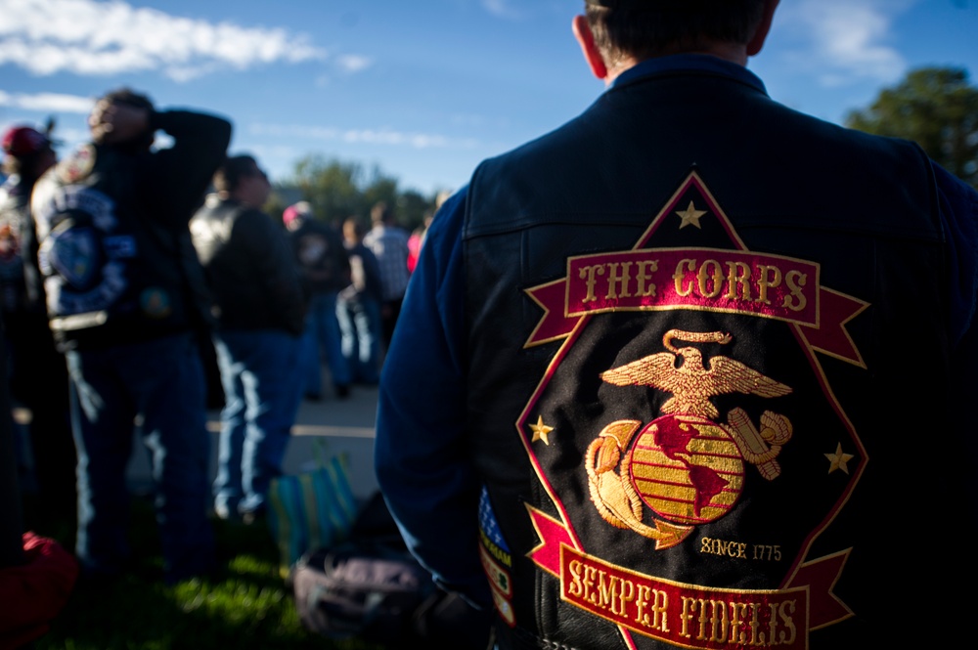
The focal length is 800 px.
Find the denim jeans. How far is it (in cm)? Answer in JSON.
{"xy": [165, 438], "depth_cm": 272.5}
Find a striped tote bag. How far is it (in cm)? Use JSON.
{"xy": [311, 509], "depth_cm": 294.9}
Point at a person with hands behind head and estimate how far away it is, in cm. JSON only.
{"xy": [133, 323], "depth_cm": 261.8}
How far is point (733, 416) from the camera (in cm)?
134.3
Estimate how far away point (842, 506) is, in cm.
134.5
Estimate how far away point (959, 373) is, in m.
1.360
